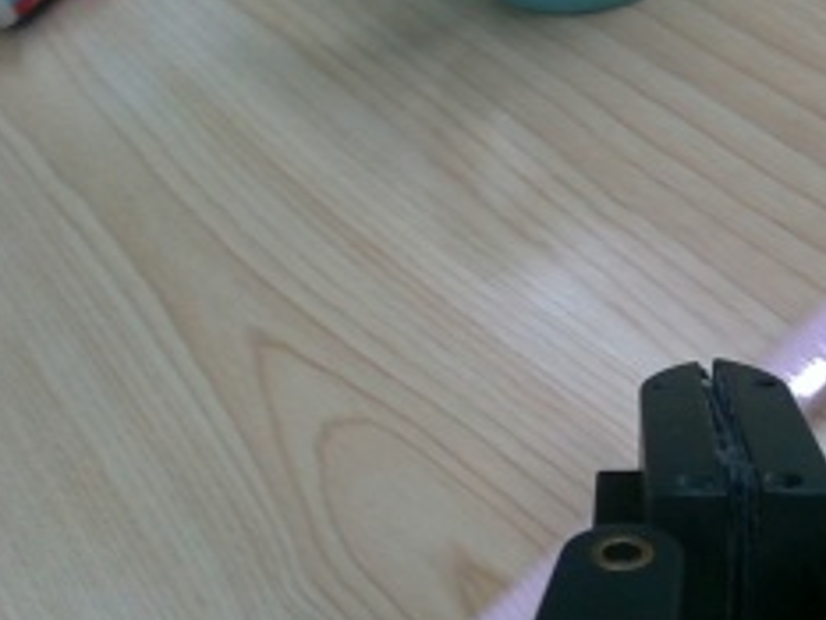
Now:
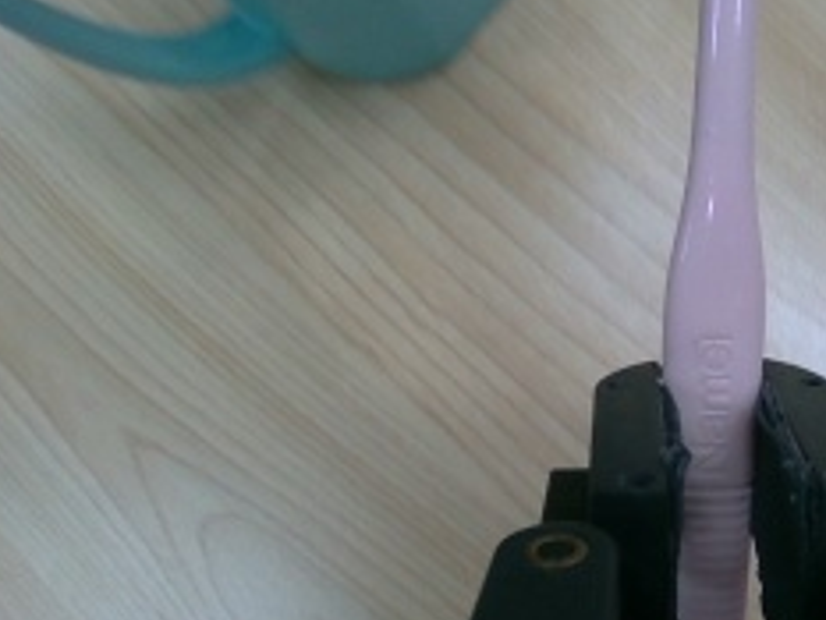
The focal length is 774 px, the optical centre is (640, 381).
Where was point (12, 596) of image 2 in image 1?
[79, 510]
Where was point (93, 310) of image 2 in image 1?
[243, 214]
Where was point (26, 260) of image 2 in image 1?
[184, 173]
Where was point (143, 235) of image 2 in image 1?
[309, 147]
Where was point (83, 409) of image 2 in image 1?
[210, 308]
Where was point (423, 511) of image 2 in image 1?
[599, 413]
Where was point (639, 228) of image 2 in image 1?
out of view
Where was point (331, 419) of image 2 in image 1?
[492, 314]
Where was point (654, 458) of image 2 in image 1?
on the gripper
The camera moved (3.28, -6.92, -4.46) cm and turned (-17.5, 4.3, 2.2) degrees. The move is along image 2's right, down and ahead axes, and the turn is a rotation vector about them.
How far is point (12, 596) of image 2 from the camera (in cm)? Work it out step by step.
In image 1: (79, 510)
Lens distortion: small
Without the rotation = (79, 510) rotated by (17.5, -4.3, -2.2) degrees = (-8, 296)
Parallax in y = 296 - 596 = -300 px
Pixels from centre = 296 - 381 = -85 px
Depth = (focal length * move down - pixels from centre * move ahead) / parallax = (774 * (-6.92) - (-85) * (-4.46)) / (-300) = (-5356.08 - 379.1) / (-300) = -5735.18 / (-300) = 19.1 cm
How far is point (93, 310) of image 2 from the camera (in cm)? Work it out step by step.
In image 1: (243, 214)
Lens distortion: small
Without the rotation = (243, 214) rotated by (17.5, -4.3, -2.2) degrees = (98, -55)
Parallax in y = -55 - 310 = -365 px
Pixels from centre = -55 - 381 = -436 px
Depth = (focal length * move down - pixels from centre * move ahead) / parallax = (774 * (-6.92) - (-436) * (-4.46)) / (-365) = (-5356.08 - 1944.56) / (-365) = -7300.64 / (-365) = 20.0 cm
